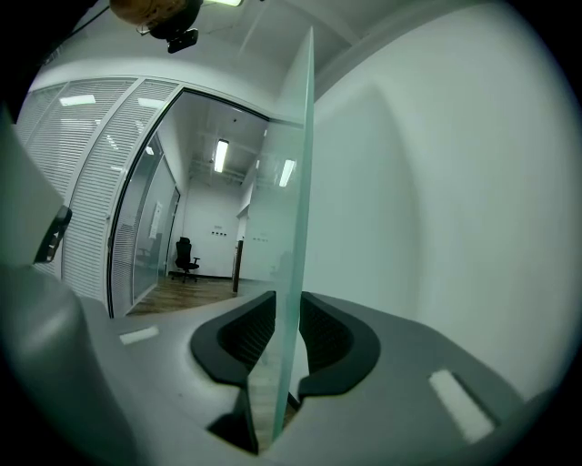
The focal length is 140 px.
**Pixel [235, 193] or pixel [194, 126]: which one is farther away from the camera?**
pixel [235, 193]

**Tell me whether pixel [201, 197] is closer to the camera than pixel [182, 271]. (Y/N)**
N

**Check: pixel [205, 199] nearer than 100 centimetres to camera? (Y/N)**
N

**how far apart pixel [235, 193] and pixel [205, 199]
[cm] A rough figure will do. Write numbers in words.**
eighty-eight centimetres

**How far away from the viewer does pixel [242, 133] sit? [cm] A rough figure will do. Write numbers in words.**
two hundred forty centimetres

